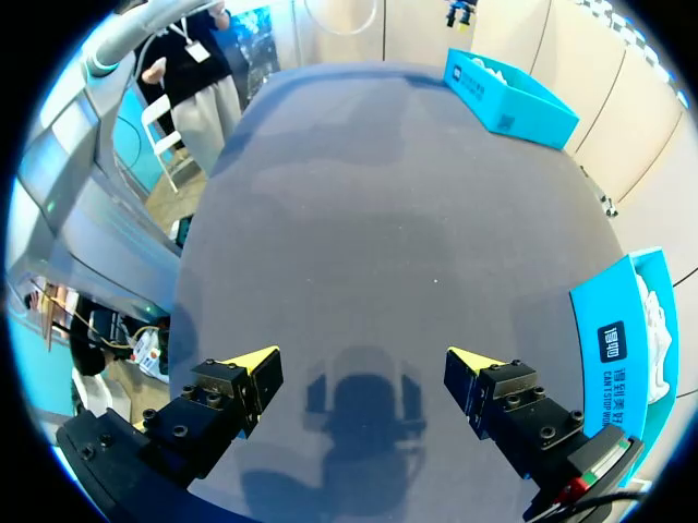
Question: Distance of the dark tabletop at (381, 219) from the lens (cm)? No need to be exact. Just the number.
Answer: 32

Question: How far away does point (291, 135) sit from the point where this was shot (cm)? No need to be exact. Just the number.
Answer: 42

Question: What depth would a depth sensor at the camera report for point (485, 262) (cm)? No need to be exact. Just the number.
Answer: 29

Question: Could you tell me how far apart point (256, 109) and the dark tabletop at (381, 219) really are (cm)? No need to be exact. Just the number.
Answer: 54

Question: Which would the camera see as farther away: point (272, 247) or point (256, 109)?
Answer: point (256, 109)

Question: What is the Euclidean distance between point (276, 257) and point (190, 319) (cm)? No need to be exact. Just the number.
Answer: 17

